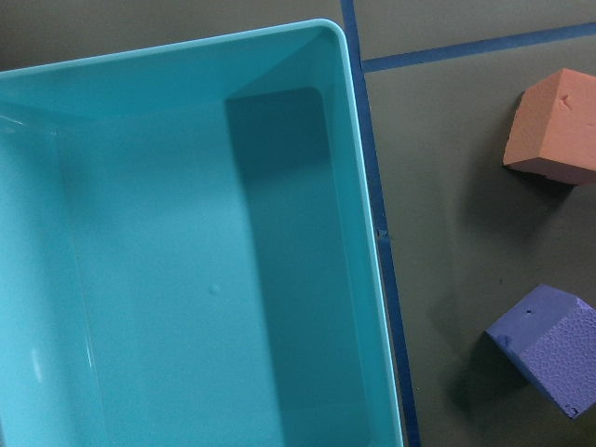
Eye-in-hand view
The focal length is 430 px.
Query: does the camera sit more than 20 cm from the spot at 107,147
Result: yes
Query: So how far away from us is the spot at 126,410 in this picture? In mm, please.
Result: 364 mm
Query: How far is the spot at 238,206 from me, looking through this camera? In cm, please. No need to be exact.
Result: 35 cm
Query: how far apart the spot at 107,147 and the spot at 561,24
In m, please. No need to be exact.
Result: 0.38 m
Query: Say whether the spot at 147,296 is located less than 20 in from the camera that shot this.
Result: yes
